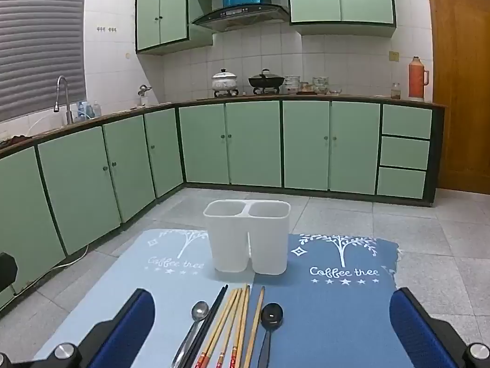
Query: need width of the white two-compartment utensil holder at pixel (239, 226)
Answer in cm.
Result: 14.2cm
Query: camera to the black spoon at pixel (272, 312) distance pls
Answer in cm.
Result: 42.5cm
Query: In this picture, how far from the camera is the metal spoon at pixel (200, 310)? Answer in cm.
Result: 43.6cm
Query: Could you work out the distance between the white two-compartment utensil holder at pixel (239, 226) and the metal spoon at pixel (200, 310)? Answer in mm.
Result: 159mm
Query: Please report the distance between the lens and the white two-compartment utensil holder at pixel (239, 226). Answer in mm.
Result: 496mm
